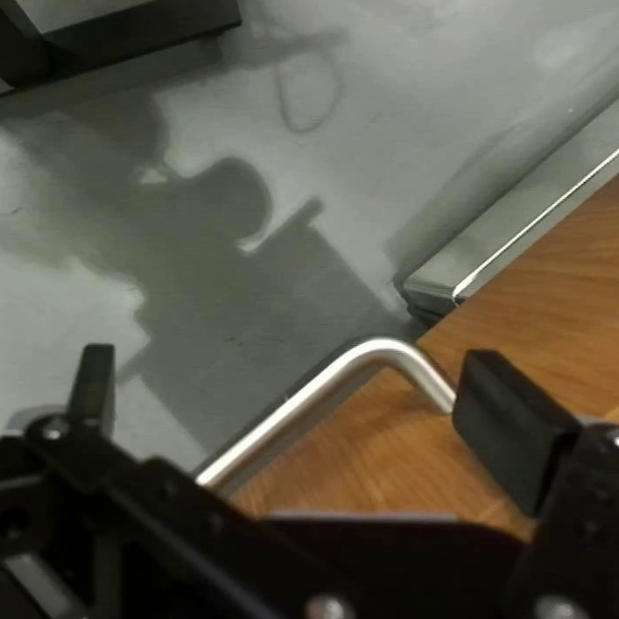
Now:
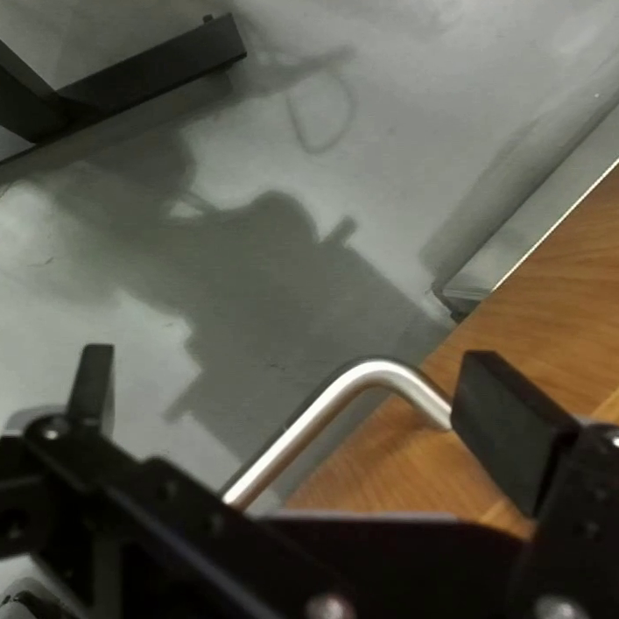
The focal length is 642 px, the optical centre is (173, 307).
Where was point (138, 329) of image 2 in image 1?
[99, 291]
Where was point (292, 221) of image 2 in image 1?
[264, 198]
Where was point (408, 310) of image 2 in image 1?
[367, 299]
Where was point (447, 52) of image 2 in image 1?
[436, 49]
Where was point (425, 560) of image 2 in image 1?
on the gripper
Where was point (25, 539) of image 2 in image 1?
on the gripper
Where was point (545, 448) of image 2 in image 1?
on the gripper
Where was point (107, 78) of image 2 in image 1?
[95, 28]
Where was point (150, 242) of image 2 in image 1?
[120, 204]
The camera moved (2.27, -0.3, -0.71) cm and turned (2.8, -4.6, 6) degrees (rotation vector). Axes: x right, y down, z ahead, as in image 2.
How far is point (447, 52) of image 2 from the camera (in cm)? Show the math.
In image 1: (436, 49)
Lens distortion: small
Corrected for the turn = (436, 49) rotated by (-2.8, 4.6, -6) degrees = (465, 47)
Disparity in x = 465 - 447 = 18 px
Pixels from centre = 465 - 173 = 292 px
Depth = (focal length · move right - pixels from centre · move ahead) / disparity = (642 · 2.27 - 292 · (-0.71)) / 18 = (1457.34 - (-207.32)) / 18 = 1664.66 / 18 = 92.5 cm
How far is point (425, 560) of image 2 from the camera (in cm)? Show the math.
In image 1: it moves with the camera, so can't triangulate
Depth by eye ≈ 8.9 cm
